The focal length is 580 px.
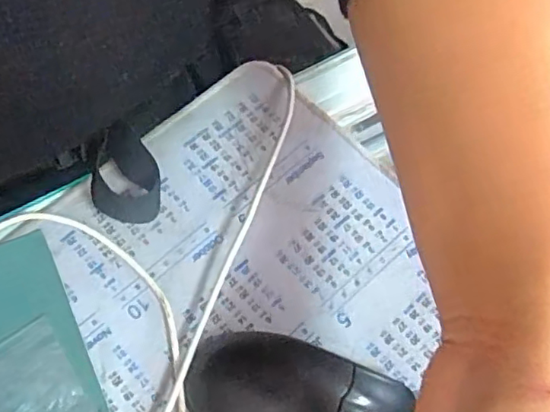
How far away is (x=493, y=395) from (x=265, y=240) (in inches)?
7.36

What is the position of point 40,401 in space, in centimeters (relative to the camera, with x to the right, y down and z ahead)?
(-11.6, 9.7, 27.0)

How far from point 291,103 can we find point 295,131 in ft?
0.062

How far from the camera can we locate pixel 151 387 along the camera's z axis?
282 millimetres

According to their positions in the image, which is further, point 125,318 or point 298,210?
point 298,210

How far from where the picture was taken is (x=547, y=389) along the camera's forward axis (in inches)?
5.66

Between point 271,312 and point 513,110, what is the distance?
161mm

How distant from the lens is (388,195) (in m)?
0.349

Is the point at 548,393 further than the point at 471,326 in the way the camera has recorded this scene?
No

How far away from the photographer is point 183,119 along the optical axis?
357mm

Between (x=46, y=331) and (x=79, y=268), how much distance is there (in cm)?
4.0

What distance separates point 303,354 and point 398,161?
0.342 ft

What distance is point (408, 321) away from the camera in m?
0.314

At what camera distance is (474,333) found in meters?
0.174

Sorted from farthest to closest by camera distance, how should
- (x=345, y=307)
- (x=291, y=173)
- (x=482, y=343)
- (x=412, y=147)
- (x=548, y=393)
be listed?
(x=291, y=173) → (x=345, y=307) → (x=412, y=147) → (x=482, y=343) → (x=548, y=393)

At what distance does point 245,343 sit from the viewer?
0.283 metres

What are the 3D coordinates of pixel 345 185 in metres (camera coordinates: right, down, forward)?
(0.040, -0.011, 0.348)

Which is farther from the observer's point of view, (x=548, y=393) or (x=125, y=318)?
(x=125, y=318)

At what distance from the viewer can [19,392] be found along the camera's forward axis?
0.270 meters

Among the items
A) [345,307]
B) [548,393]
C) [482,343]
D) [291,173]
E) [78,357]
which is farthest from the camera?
[291,173]

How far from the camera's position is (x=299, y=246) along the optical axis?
12.88 inches

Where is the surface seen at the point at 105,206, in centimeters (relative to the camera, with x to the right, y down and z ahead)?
(-9.2, 0.0, 30.8)

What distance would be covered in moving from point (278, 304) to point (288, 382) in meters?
0.050
